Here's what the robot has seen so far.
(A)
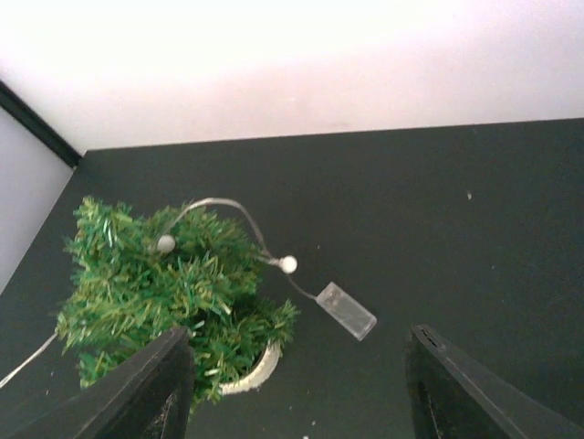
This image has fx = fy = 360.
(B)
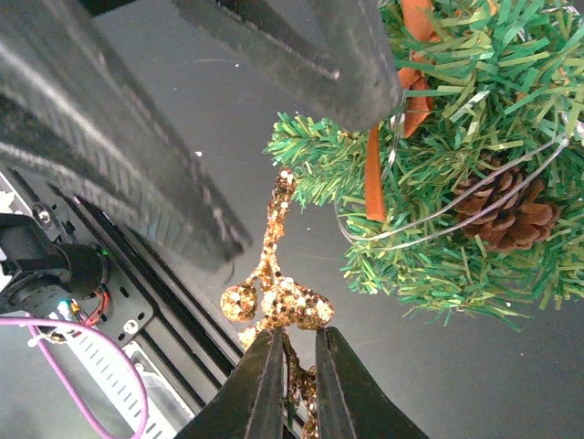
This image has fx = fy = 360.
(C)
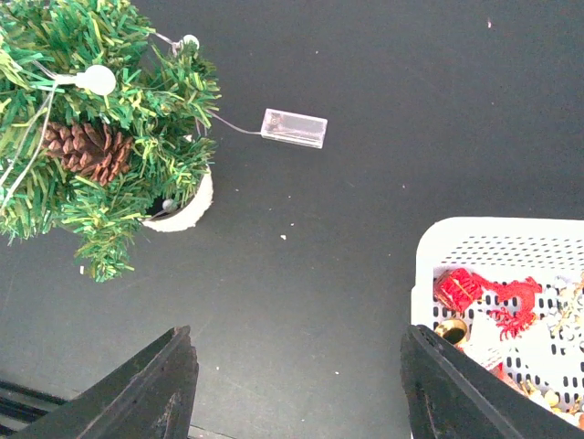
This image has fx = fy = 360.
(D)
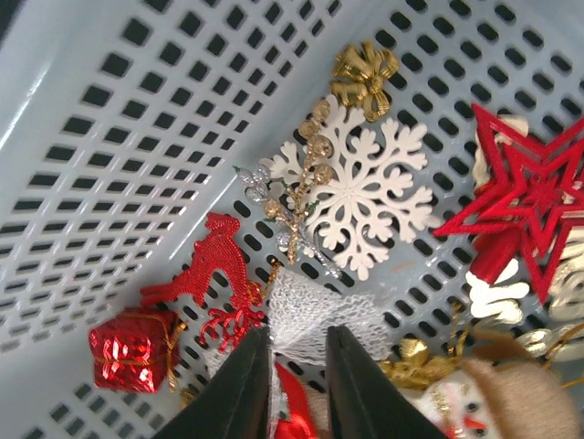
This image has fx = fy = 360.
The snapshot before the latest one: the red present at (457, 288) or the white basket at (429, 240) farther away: The red present
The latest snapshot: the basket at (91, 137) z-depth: 106 millimeters
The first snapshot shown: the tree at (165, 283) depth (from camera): 263 millimeters
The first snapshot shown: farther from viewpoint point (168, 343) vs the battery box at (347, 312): The battery box at (347, 312)
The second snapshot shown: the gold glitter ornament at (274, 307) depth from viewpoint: 86 millimeters
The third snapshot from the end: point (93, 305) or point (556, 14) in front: Point (556, 14)
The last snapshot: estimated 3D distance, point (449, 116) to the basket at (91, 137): 143 millimeters
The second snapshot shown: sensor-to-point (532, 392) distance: 337 millimeters
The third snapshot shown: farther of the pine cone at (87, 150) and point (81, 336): Point (81, 336)
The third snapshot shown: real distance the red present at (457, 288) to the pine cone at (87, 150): 344 millimeters
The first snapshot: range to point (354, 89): 560 millimeters
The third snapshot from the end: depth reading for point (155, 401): 408 millimeters
